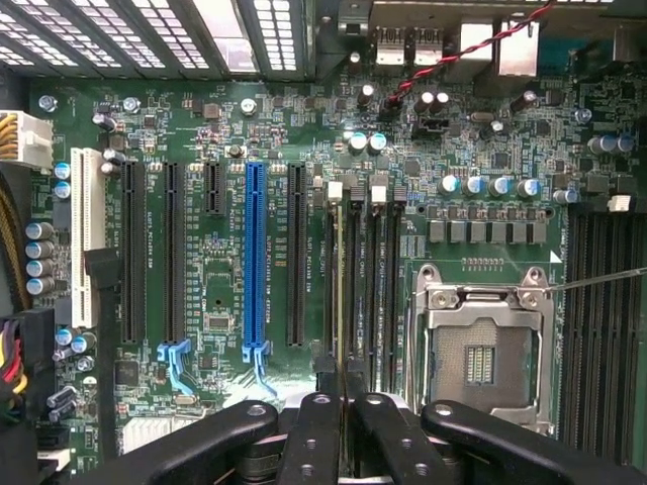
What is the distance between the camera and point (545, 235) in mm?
198

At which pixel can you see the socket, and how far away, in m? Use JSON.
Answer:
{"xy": [486, 349], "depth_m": 0.206}

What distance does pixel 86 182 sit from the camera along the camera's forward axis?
0.187 meters

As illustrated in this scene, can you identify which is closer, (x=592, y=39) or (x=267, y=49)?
(x=267, y=49)

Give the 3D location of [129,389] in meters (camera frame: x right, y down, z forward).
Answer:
(-0.100, 0.074, 0.206)

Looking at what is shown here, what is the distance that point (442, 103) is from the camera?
0.192m

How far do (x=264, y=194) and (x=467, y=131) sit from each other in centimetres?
10.8

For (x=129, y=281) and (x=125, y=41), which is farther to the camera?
(x=129, y=281)

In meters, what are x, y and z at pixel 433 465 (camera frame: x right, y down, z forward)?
(0.021, 0.042, 0.076)

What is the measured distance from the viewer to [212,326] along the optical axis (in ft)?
0.671

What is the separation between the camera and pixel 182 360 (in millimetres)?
205

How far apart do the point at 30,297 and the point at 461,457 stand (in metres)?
0.211

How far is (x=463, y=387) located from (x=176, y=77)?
0.704ft

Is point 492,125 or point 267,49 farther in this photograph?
point 492,125

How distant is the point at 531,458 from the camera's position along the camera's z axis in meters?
0.081

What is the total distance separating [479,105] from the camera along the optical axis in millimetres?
202

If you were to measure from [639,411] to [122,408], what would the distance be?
10.66 inches

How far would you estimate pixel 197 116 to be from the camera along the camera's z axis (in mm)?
201
